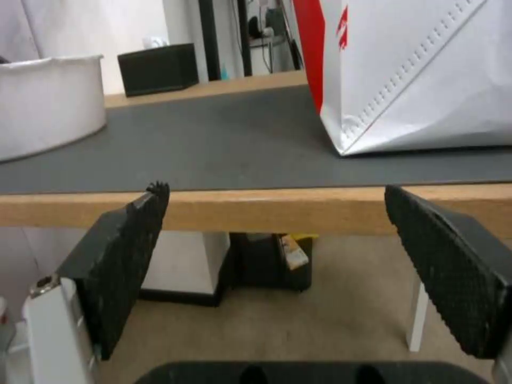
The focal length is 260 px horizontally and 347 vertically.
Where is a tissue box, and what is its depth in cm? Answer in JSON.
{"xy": [159, 69], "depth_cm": 76.9}
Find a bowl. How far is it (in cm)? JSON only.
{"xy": [48, 101], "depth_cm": 37.1}
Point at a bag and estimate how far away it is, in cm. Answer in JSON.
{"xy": [416, 75], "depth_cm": 20.8}
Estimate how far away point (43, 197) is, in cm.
29.5
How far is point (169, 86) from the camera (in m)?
0.780
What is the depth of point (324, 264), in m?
1.311
